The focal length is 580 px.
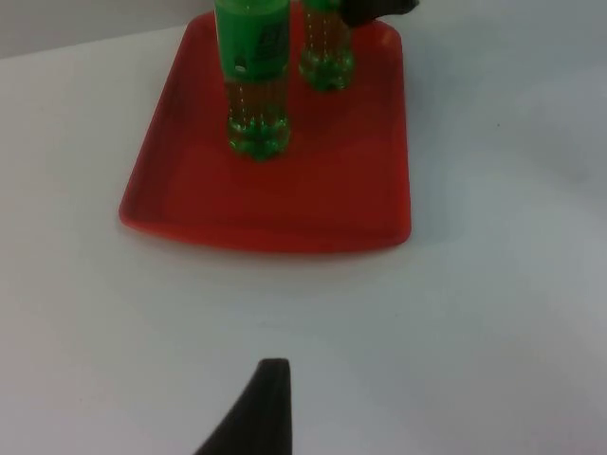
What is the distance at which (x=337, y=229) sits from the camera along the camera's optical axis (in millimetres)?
511

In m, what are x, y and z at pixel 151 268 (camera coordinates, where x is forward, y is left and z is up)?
(0.483, 0.129, -0.025)

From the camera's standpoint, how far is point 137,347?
17.17 inches

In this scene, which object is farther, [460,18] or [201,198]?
[460,18]

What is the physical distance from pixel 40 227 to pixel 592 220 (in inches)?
19.31

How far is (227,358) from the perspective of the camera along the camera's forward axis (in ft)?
1.419

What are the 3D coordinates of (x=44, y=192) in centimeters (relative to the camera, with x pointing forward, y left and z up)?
(53.5, 24.0, 4.1)

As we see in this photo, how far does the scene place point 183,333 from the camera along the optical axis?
0.445 m

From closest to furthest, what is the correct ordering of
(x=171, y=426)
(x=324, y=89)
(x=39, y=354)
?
(x=171, y=426) < (x=39, y=354) < (x=324, y=89)

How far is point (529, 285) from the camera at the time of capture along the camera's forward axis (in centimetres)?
48.4

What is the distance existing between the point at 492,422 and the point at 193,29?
531 millimetres

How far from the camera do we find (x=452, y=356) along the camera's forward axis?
439 mm

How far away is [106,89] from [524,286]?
18.58 inches

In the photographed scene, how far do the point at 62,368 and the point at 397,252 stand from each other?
27.9cm

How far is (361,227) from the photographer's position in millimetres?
516

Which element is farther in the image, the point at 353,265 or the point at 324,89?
the point at 324,89

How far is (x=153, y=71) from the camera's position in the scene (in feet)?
2.169

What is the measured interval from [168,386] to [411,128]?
36.0 centimetres

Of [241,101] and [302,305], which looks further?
[241,101]

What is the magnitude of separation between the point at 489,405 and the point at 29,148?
47.7 cm

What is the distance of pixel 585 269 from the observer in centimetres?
49.7

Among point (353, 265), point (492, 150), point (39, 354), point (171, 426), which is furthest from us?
point (492, 150)

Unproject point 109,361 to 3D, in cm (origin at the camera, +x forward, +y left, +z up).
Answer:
(42.8, 14.5, -9.0)
